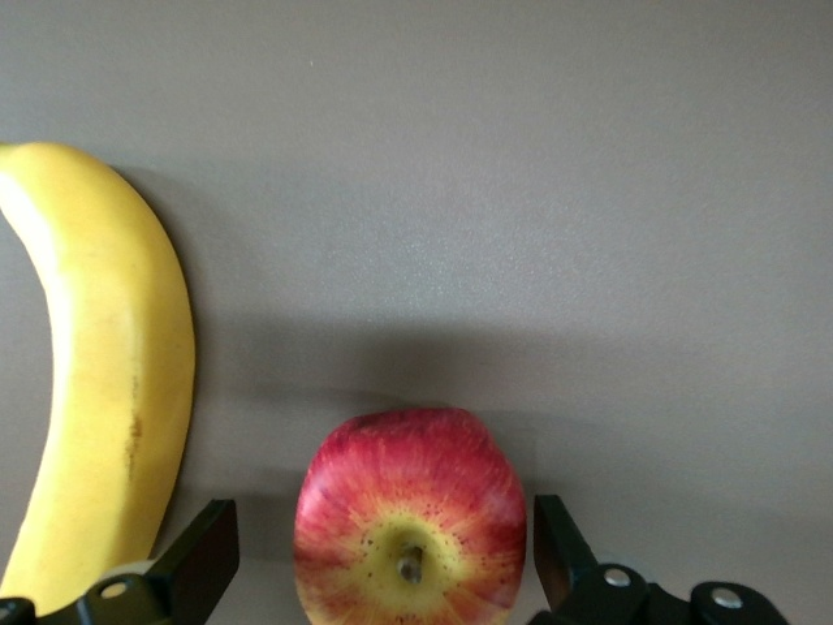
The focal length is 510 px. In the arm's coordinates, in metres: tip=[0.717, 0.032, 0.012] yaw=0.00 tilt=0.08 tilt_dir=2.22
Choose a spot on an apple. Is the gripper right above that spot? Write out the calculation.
Apple: pixel (410, 521)
Where the gripper would land: (388, 508)
Gap right in the image: about 0.010 m
Gap up in the image: about 0.013 m (as if seen from straight overhead; perspective puts the point's pixel below the landing spot)
Image right, in the arm's axes = (cos(yaw), sin(yaw)) = (cos(0.00), sin(0.00)) = (1.000, 0.000)
Image up, in the arm's axes = (-sin(yaw), cos(yaw)) = (0.000, 1.000)
Move = gap right * image right + gap up * image up = 0.010 * (1.000, 0.000) + 0.013 * (0.000, 1.000) = (0.010, 0.013) m
Target = tip + move = (0.717, 0.032) + (0.010, 0.013) = (0.727, 0.045) m
Distance to move = sqrt(0.010^2 + 0.013^2) = 0.016 m
Lined up (within 0.02 m)? 0.016 < 0.02, so yes
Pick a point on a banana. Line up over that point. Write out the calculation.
Banana: pixel (109, 376)
Where the gripper would land: (388, 508)
Gap right in the image: about -0.083 m
Gap up in the image: about 0.047 m
Image right, in the arm's axes = (cos(yaw), sin(yaw)) = (cos(0.00), sin(0.00)) = (1.000, 0.000)
Image up, in the arm's axes = (-sin(yaw), cos(yaw)) = (0.000, 1.000)
Move = gap right * image right + gap up * image up = -0.083 * (1.000, 0.000) + 0.047 * (0.000, 1.000) = (-0.083, 0.047) m
Target = tip + move = (0.717, 0.032) + (-0.083, 0.047) = (0.634, 0.079) m
Distance to move = sqrt((-0.083)^2 + 0.047^2) = 0.095 m
Already lined up (within 0.02 m)? 0.095 >= 0.02, so no
